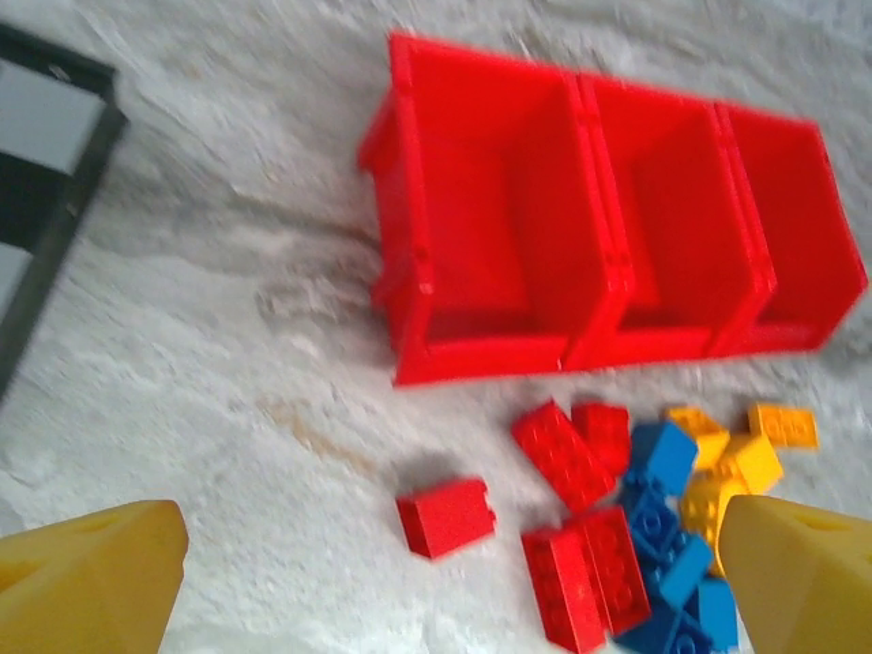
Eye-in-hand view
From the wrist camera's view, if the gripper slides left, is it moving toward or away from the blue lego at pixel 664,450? away from
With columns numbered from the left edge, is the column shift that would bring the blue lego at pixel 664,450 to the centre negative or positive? negative
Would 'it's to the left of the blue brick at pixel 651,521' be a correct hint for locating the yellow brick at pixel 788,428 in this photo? no
